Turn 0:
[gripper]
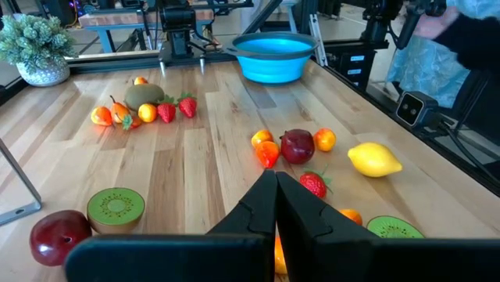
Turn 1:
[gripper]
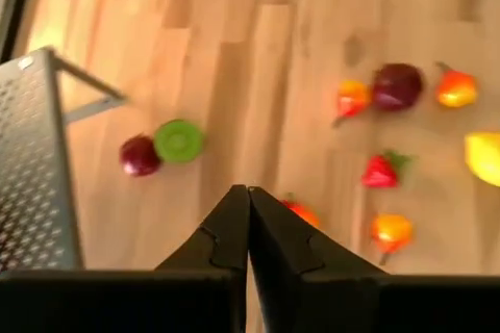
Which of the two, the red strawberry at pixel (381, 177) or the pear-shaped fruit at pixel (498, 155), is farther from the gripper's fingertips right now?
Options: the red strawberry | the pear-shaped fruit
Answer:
the pear-shaped fruit
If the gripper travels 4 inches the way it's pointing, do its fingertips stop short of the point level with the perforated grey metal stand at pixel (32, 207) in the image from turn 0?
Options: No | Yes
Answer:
Yes
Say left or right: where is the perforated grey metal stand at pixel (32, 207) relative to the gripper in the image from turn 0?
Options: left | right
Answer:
left
